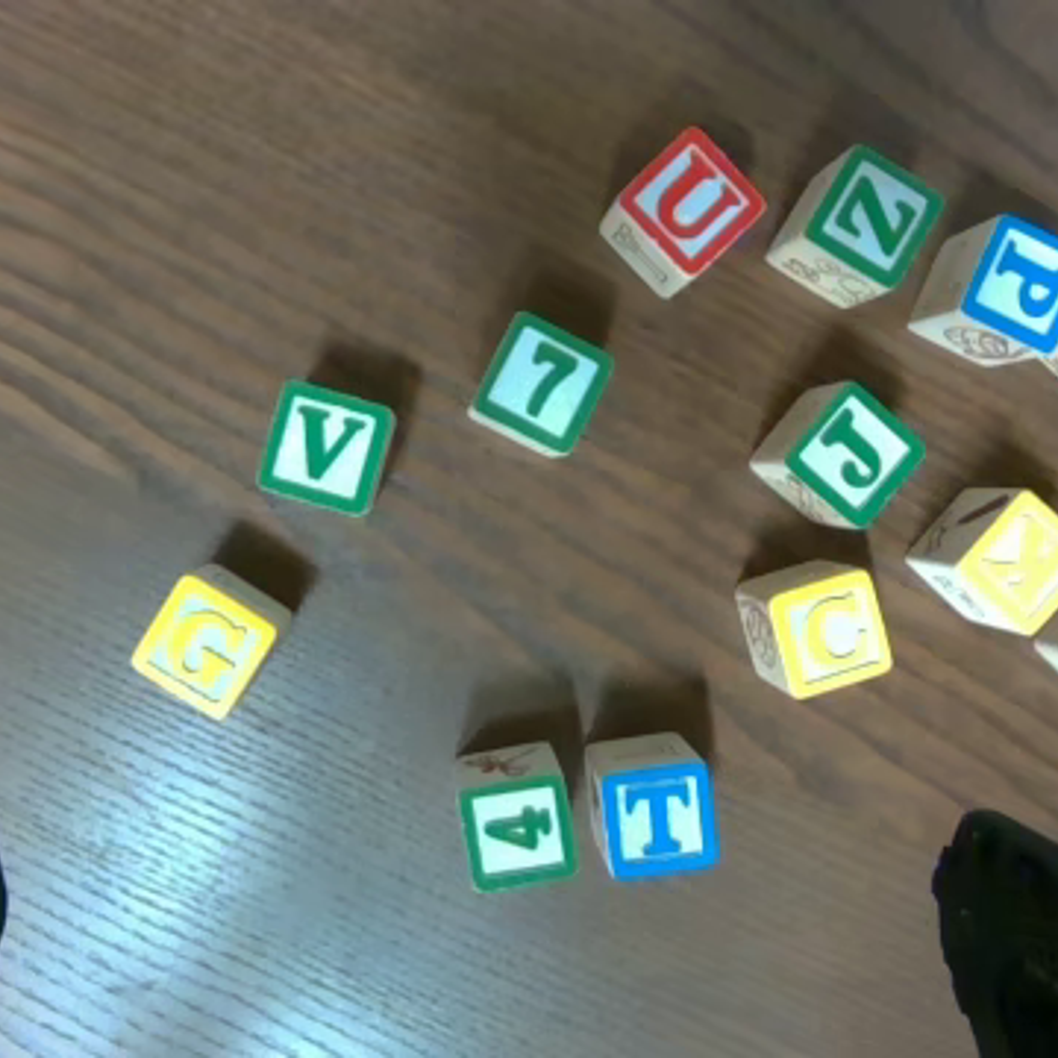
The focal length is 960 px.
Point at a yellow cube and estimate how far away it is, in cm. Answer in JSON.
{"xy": [216, 627], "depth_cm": 25.7}
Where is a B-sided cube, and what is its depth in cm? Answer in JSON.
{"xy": [839, 456], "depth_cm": 26.0}
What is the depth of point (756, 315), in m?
0.29
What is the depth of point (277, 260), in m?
0.28
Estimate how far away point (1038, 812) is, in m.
0.30
